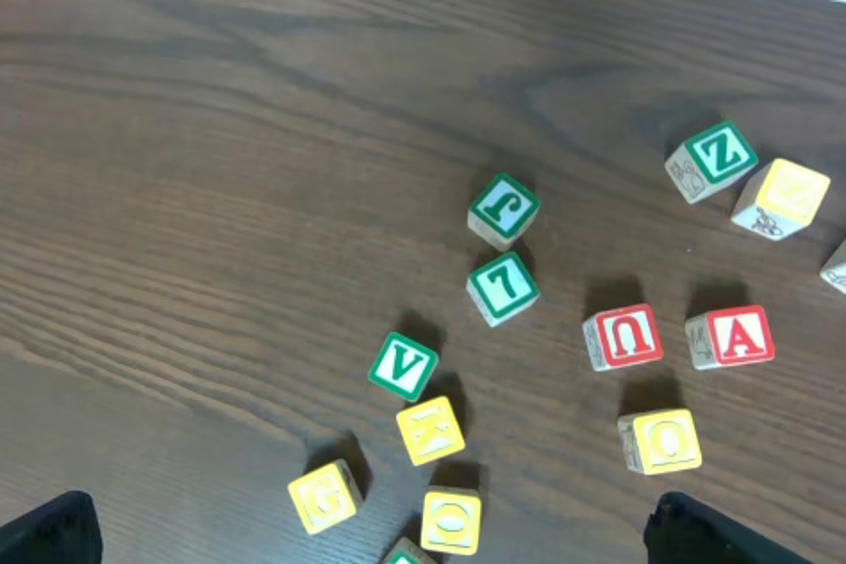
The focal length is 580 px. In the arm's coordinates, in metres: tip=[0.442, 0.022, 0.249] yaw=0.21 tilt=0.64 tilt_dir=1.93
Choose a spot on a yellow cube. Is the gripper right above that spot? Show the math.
Yellow cube: at (429, 425)
Spot straight below the gripper: (409, 458)
Offset right in the image ≈ 0.011 m
Offset up in the image ≈ 0.018 m
Image right, in the arm's axes = (cos(yaw), sin(yaw)) = (cos(0.21), sin(0.21)) = (0.978, 0.208)
Image up, in the arm's axes = (-sin(yaw), cos(yaw)) = (-0.208, 0.978)
Move = offset right × image right + offset up × image up = 0.011 × (0.978, 0.208) + 0.018 × (-0.208, 0.978) = (0.007, 0.020) m
Target = tip + move = (0.442, 0.022) + (0.007, 0.020) = (0.449, 0.042) m
Length of the move = √(0.007² + 0.020²) = 0.021 m
Lined up (within 0.02 m)? 0.021 ≥ 0.02, so no
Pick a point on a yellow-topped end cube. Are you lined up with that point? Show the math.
Yellow-topped end cube: at (322, 491)
Spot straight below the gripper: (409, 458)
Offset right in the image ≈ -0.048 m
Offset up in the image ≈ -0.018 m
Image right, in the arm's axes = (cos(yaw), sin(yaw)) = (cos(0.21), sin(0.21)) = (0.978, 0.208)
Image up, in the arm's axes = (-sin(yaw), cos(yaw)) = (-0.208, 0.978)
Move = offset right × image right + offset up × image up = -0.048 × (0.978, 0.208) + (-0.018) × (-0.208, 0.978) = (-0.043, -0.028) m
Target = tip + move = (0.442, 0.022) + (-0.043, -0.028) = (0.399, -0.006) m
Length of the move = √((-0.043)² + (-0.028)²) = 0.051 m
Lined up (within 0.02 m)? 0.051 ≥ 0.02, so no
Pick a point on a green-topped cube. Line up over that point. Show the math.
Green-topped cube: at (500, 284)
Spot straight below the gripper: (409, 458)
Offset right in the image ≈ 0.050 m
Offset up in the image ≈ 0.096 m
Image right, in the arm's axes = (cos(yaw), sin(yaw)) = (cos(0.21), sin(0.21)) = (0.978, 0.208)
Image up, in the arm's axes = (-sin(yaw), cos(yaw)) = (-0.208, 0.978)
Move = offset right × image right + offset up × image up = 0.050 × (0.978, 0.208) + 0.096 × (-0.208, 0.978) = (0.029, 0.104) m
Target = tip + move = (0.442, 0.022) + (0.029, 0.104) = (0.471, 0.126) m
Length of the move = √(0.029² + 0.104²) = 0.108 m
Already lined up (within 0.02 m)? 0.108 ≥ 0.02, so no
